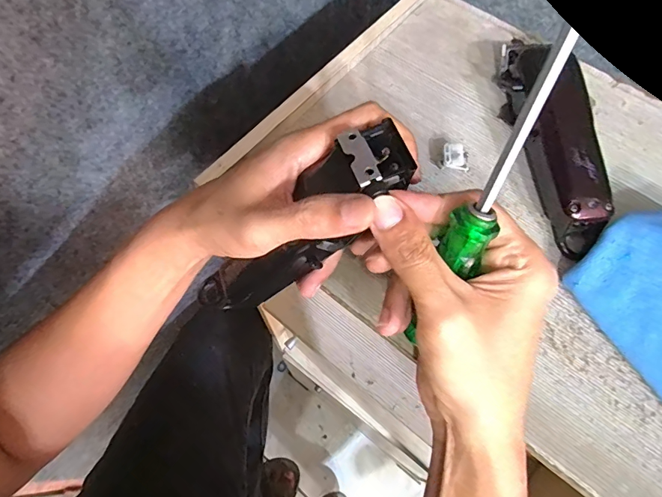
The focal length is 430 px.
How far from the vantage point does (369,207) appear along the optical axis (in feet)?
0.680

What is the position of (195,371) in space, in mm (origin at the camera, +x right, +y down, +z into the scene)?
(-193, 175, 613)

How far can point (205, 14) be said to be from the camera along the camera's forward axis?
41.0 centimetres

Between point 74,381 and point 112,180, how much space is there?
0.207 meters

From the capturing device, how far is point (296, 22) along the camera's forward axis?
1.731ft

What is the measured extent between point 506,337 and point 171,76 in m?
0.379

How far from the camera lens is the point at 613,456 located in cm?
25.1

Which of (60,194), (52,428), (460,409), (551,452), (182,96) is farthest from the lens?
(182,96)

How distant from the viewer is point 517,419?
21.6 cm

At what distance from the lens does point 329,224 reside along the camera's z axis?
213 mm

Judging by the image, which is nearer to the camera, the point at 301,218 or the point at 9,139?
the point at 301,218

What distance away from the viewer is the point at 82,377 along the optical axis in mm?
318

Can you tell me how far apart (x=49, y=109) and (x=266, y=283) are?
227 millimetres

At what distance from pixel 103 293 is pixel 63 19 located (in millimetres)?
198

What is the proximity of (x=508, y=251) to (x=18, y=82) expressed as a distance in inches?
13.77

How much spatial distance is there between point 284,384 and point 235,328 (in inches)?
21.67

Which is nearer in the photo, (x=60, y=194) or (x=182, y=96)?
(x=60, y=194)

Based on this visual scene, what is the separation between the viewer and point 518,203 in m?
0.320

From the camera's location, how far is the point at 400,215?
0.215 metres

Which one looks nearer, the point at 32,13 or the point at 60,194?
the point at 32,13

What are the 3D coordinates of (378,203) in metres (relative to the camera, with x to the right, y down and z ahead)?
(0.024, -0.022, 0.214)

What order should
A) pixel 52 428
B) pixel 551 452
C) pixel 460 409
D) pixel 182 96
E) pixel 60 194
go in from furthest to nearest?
1. pixel 182 96
2. pixel 60 194
3. pixel 52 428
4. pixel 551 452
5. pixel 460 409

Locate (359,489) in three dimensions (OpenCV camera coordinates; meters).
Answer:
(0.066, 0.555, 0.990)
